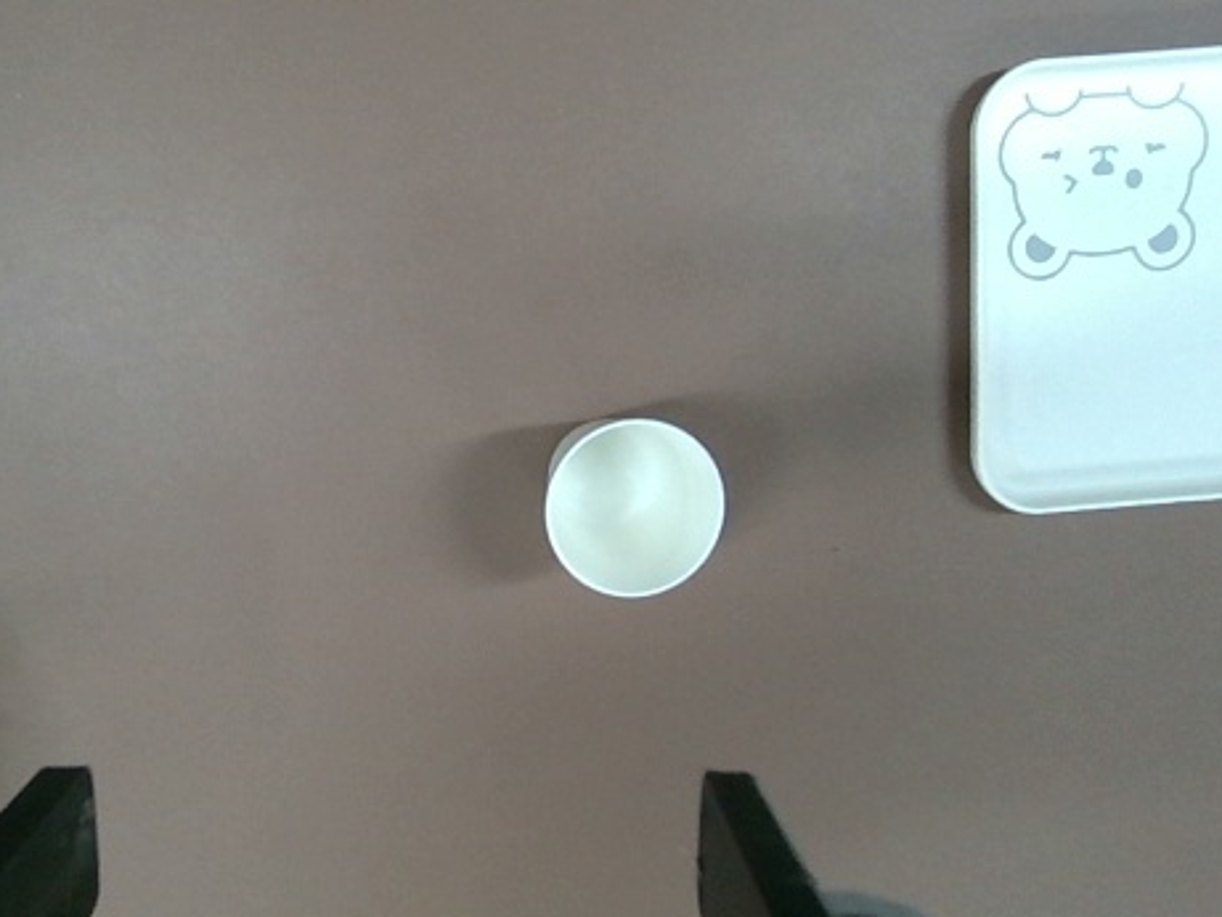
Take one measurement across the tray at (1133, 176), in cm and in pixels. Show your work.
Actual size ≈ 22.3 cm
Opposite edges: (1137, 54), (1137, 504)
Size in the image = 504 - 54 = 450 px
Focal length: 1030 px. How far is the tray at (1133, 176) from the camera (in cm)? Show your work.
Distance = focal length · actual size / size in the image = 1030 · 22.3 / 450 = 51.0 cm
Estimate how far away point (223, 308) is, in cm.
50.7
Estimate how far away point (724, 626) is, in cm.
53.4
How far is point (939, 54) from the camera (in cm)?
49.4
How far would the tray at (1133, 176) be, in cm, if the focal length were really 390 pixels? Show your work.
Distance = focal length · actual size / size in the image = 390 · 22.3 / 450 = 19.3 cm
